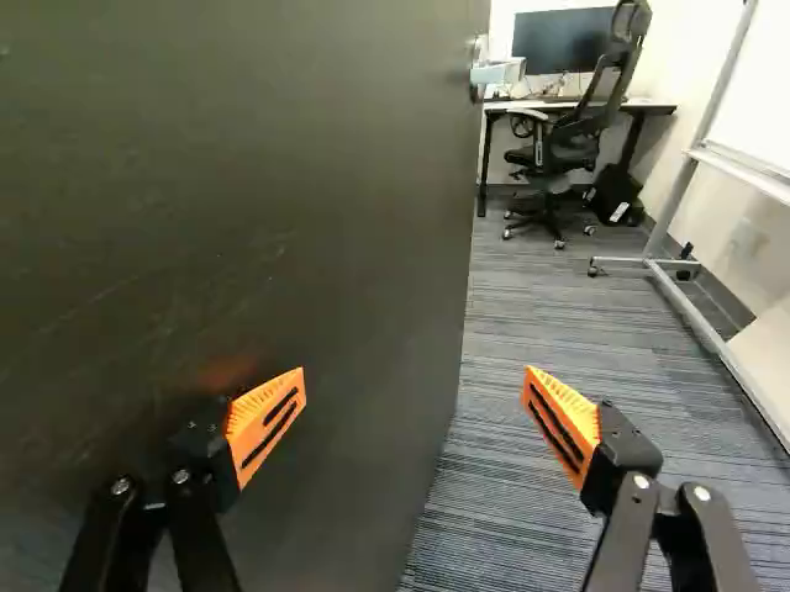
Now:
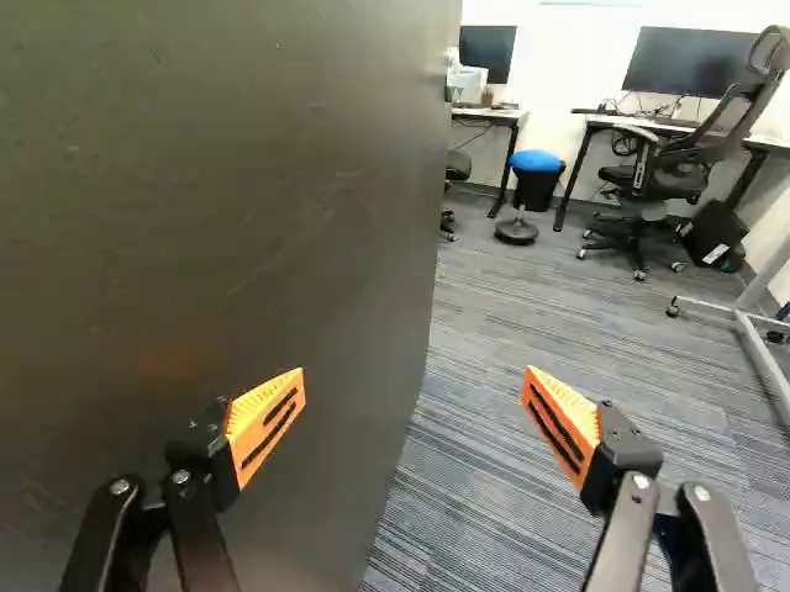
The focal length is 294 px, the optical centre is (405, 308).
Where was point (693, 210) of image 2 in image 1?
[592, 176]
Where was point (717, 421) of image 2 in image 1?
[649, 363]
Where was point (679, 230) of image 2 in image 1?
[585, 196]
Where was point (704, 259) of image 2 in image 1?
[610, 219]
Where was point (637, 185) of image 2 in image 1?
[539, 163]
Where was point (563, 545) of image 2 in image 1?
[538, 522]
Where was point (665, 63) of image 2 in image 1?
[542, 45]
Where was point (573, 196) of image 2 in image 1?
[488, 182]
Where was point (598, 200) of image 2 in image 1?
[509, 182]
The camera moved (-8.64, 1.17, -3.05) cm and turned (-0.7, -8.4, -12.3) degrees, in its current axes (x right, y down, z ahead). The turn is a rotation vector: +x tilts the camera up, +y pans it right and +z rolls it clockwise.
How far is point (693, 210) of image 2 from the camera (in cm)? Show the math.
In image 1: (592, 176)
Lens distortion: small
Corrected for the turn = (592, 176) rotated by (0.7, 8.4, 12.3) degrees = (689, 209)
Disparity in x = 689 - 693 = -4 px, too small to triangulate
Depth ≈ 237.8 cm
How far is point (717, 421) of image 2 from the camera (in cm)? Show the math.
In image 1: (649, 363)
Lens distortion: too large to triangulate
Depth ≈ 110.2 cm
